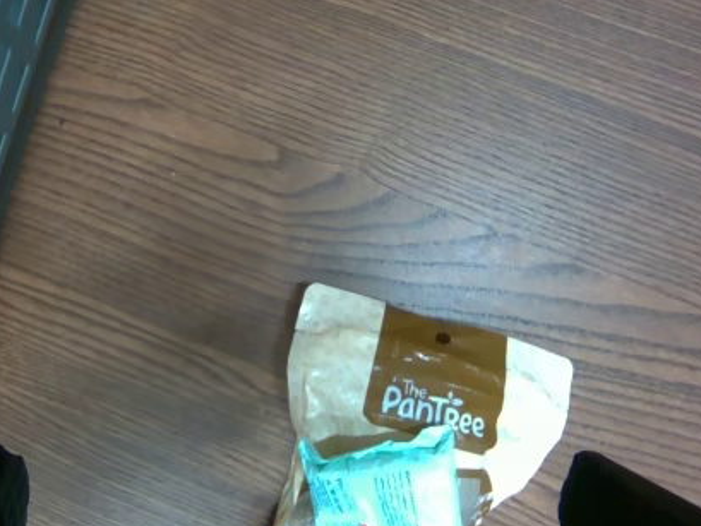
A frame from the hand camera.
Ignoring left and right, is the teal packet up or down from the crinkled cream bag at column 396, row 372 in the picture?
down
What's the sideways direction that gets the gripper clear of the crinkled cream bag at column 396, row 372?
left
From the camera's view, is the teal packet to the right of my hand?
yes
